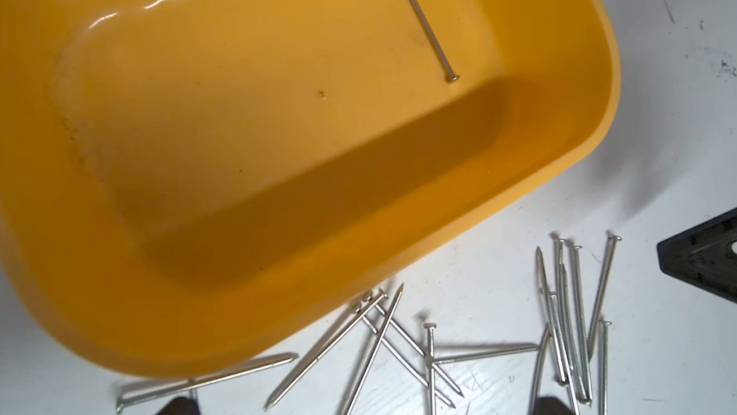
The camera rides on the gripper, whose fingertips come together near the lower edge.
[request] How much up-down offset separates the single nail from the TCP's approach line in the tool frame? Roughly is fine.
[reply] up by 3 in
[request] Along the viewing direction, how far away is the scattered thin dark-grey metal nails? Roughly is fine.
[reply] 8 in
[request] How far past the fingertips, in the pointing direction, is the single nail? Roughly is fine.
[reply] 7 in
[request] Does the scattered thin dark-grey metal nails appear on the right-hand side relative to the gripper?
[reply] yes
